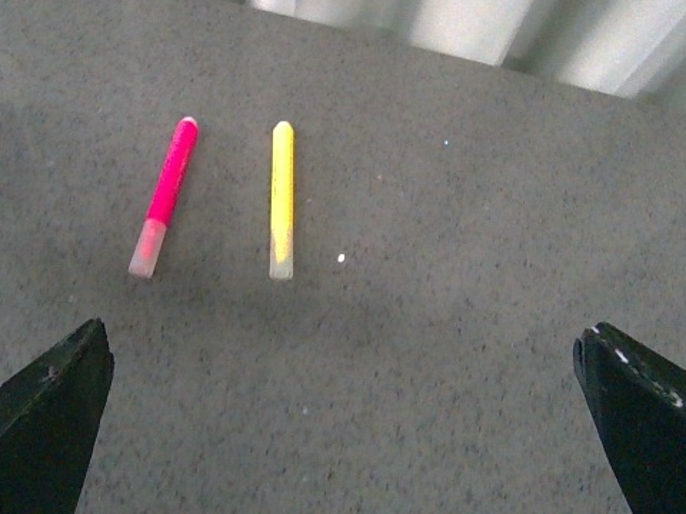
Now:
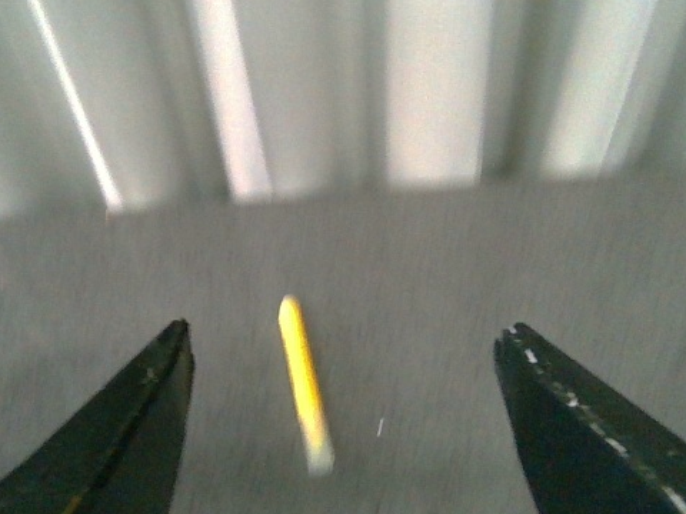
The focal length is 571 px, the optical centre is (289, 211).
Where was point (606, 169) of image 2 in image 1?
[620, 94]
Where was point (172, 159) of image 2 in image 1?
out of view
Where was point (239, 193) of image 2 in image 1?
[258, 5]
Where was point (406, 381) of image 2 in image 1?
[376, 226]
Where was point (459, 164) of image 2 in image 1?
[484, 48]
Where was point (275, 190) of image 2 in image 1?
[297, 13]
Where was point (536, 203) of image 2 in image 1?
[545, 105]
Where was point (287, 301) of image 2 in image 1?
[283, 126]
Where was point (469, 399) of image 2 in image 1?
[428, 256]
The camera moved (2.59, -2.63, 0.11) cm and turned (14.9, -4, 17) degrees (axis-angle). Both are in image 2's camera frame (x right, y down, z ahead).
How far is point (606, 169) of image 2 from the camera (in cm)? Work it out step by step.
Match in image 1: (620, 94)
Lens distortion: small
Without the rotation = (620, 94) rotated by (-14.9, 4, -17) degrees = (632, 143)
Shift in x = 632 - 606 = 26 px
Pixels from centre = 632 - 289 = 343 px
Depth = (focal length * move right - pixels from centre * move ahead) / shift = (571 * 2.59 - 343 * 0.11) / 26 = (1478.89 - 37.73) / 26 = 1441.16 / 26 = 55.4 cm
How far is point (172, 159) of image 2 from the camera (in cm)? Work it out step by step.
Match in image 1: out of view, so can't triangulate
Depth: about 58.8 cm
